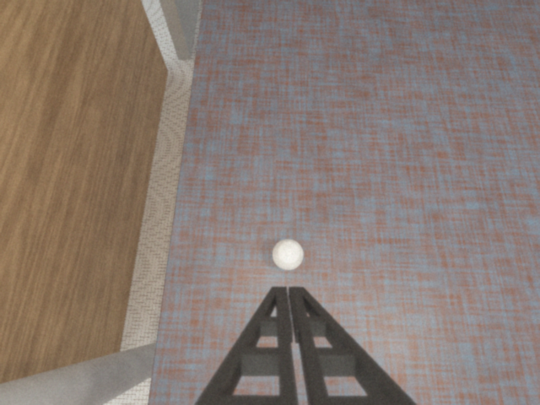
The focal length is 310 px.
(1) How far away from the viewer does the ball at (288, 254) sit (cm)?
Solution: Approx. 37.5 cm.
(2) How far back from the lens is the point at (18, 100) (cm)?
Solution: Approx. 58.5 cm.
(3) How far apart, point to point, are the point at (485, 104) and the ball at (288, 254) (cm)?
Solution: Approx. 43.0 cm.
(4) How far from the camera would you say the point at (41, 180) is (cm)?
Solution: Approx. 65.4 cm.
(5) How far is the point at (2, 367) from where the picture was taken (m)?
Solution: Approx. 0.569 m.
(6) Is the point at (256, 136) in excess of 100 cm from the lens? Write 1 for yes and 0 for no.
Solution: 0
